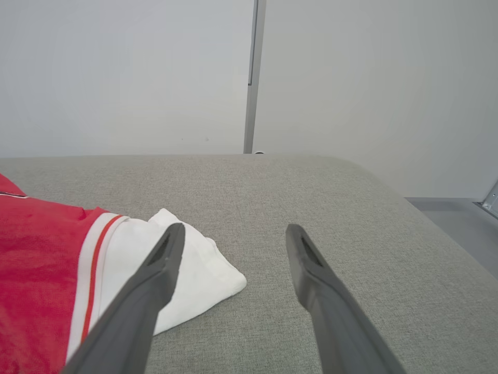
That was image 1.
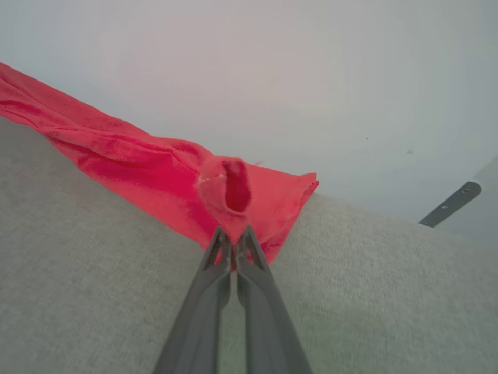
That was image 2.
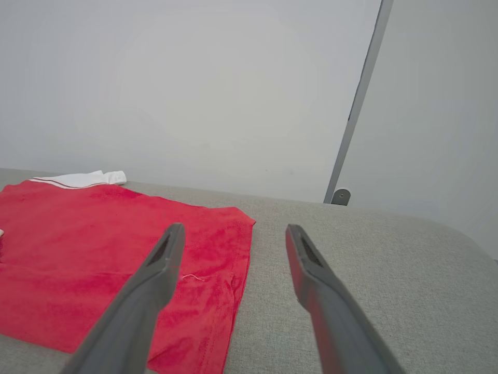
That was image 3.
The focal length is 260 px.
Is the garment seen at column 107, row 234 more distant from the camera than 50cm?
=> no
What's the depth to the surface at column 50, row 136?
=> 63.8cm
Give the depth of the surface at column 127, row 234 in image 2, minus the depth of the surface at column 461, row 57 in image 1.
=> -45.3cm
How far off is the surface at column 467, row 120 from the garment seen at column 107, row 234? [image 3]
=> 73.0cm
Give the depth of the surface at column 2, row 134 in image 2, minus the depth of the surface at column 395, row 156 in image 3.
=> -36.8cm
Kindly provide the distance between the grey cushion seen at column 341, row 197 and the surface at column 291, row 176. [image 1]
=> 7.3cm
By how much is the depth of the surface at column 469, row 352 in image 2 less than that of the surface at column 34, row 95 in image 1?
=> 34.3cm
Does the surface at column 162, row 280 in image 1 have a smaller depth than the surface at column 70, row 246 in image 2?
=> yes
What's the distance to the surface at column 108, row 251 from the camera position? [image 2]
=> 18.6cm
